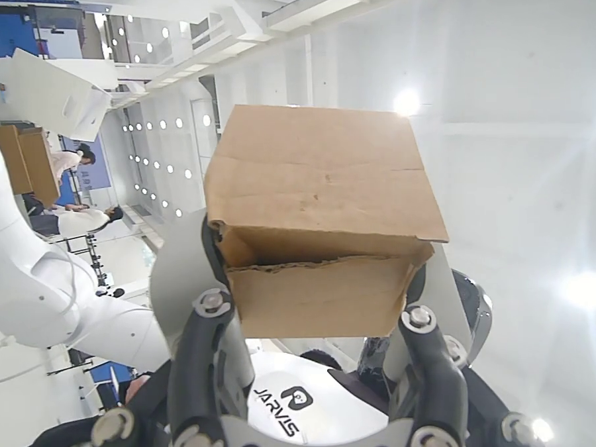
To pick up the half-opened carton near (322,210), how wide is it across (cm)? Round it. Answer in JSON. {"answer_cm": 7}
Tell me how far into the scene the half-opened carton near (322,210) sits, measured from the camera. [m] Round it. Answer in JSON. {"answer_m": 0.10}
